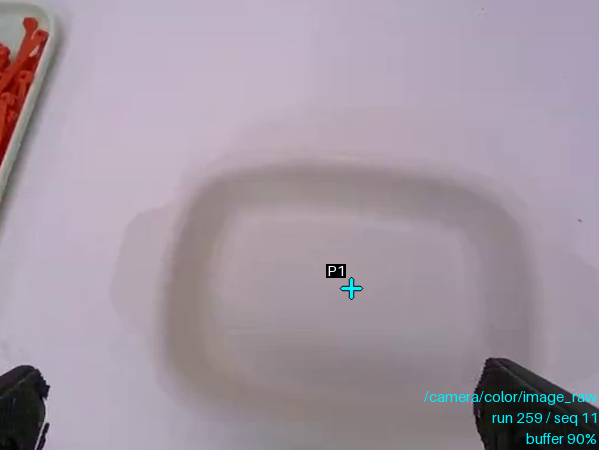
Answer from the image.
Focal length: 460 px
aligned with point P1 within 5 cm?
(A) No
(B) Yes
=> A
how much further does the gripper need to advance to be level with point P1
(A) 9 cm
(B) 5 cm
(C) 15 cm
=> C
